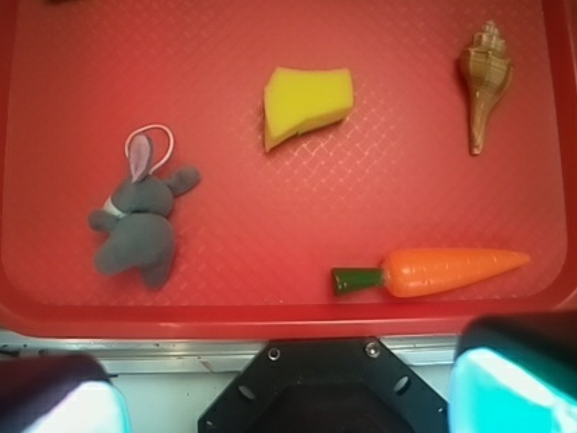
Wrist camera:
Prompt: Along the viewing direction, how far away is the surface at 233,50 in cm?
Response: 29.3cm

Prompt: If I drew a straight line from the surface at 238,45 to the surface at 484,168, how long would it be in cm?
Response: 18.5cm

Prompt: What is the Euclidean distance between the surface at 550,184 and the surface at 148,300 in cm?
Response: 27.9cm

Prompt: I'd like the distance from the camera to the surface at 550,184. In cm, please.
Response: 29.5cm

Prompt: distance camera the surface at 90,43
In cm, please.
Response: 29.0cm

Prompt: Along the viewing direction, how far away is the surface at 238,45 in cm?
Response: 29.3cm

